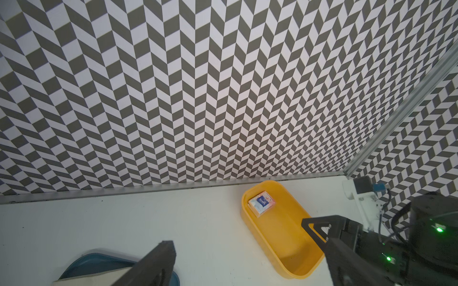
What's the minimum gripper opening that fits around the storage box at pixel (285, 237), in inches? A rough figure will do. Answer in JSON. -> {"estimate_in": 7}
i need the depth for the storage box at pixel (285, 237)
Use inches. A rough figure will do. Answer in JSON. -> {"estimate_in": 18}
